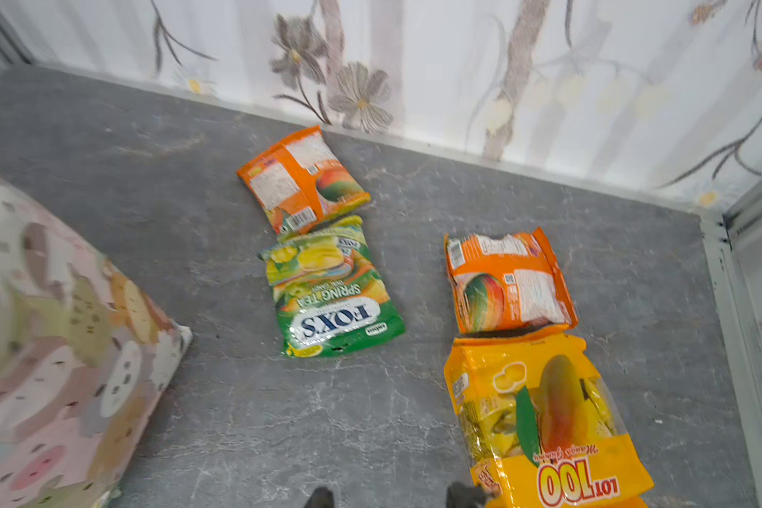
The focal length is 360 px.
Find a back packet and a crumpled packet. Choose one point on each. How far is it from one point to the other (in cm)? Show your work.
Back packet: at (301, 180), depth ≈ 46.8 cm
Crumpled packet: at (508, 282), depth ≈ 40.6 cm
Difference across the image ≈ 27.9 cm
Depth difference = 46.8 - 40.6 = 6.2 cm
Distance = sqrt(difference across the image^2 + depth difference^2) = sqrt(27.9^2 + 6.2^2) = 28.6 cm
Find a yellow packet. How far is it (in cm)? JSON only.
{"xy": [549, 437], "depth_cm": 31.4}
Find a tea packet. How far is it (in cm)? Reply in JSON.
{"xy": [334, 293], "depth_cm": 39.8}
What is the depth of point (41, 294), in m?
0.18
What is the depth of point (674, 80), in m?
0.45
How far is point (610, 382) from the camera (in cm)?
40.8
